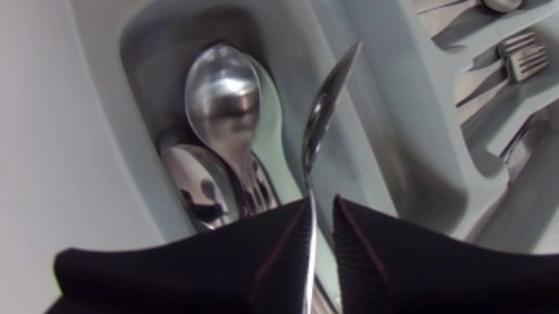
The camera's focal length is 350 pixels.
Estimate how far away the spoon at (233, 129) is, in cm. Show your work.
Actual span ≈ 2.2 cm
Edges: (194, 131), (255, 128)
Apparent span = √((255 - 194)² + (131 - 128)²) = 61 px
Depth = focal length × actual span / apparent span = 350 × 2.2 / 61 = 12.6 cm
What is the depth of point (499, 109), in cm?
24.0
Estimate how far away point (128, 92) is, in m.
0.09
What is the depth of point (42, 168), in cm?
9.4
